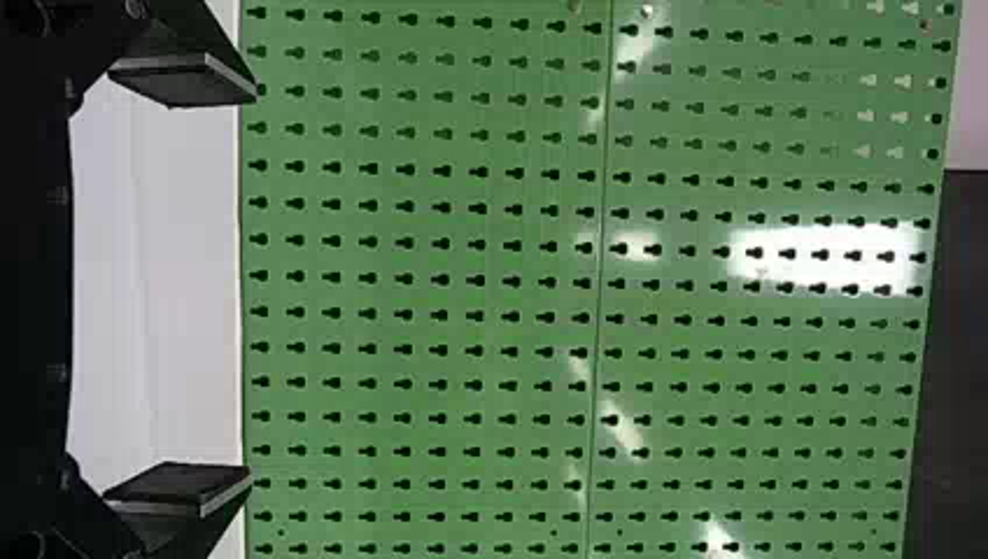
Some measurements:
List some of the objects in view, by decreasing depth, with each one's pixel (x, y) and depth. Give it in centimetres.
1. green metal pegboard: [544, 278], 70.6 cm
2. white panel: [157, 343], 56.6 cm

